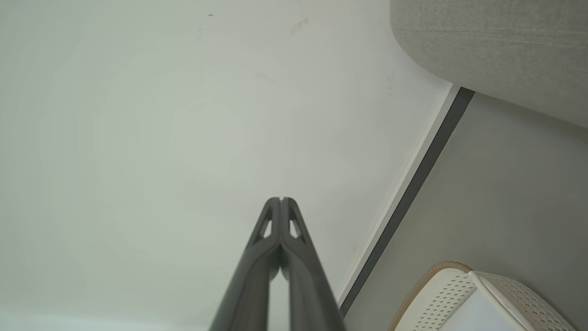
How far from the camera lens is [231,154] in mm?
587

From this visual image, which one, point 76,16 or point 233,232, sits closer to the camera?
point 76,16

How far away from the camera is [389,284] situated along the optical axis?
0.738 meters

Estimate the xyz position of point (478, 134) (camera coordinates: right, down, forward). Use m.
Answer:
(0.412, -0.070, 0.565)

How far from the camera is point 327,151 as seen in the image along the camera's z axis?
24.09 inches

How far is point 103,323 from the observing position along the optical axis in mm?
804

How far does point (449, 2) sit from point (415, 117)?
0.383m

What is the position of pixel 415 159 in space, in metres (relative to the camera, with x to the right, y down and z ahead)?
(0.307, -0.015, 0.644)

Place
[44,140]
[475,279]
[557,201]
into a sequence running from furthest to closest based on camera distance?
[44,140], [557,201], [475,279]

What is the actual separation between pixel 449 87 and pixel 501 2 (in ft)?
1.414

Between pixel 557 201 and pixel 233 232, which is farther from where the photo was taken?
pixel 233 232

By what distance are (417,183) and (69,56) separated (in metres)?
0.839

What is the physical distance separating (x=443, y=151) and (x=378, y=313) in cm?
53.2

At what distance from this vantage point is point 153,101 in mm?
518

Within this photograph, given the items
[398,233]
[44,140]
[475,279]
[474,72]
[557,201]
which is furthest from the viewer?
[398,233]

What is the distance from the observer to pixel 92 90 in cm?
49.4

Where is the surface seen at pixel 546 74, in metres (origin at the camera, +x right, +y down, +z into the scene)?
(0.189, -0.068, 0.187)

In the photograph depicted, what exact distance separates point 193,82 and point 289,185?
1.051 ft

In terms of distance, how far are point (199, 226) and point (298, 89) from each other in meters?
0.446

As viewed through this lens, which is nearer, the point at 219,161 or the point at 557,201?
the point at 557,201

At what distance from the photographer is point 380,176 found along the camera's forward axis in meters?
0.663

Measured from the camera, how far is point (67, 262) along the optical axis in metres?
0.672

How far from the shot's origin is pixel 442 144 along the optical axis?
0.634m
